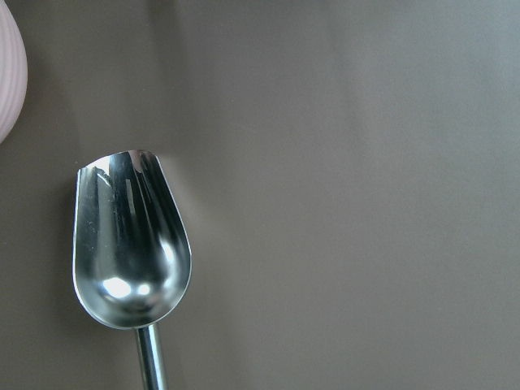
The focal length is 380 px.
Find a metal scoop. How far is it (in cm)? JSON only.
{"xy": [132, 253], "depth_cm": 31.3}
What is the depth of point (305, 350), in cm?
33.8
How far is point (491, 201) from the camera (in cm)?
33.0
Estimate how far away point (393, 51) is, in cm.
32.7
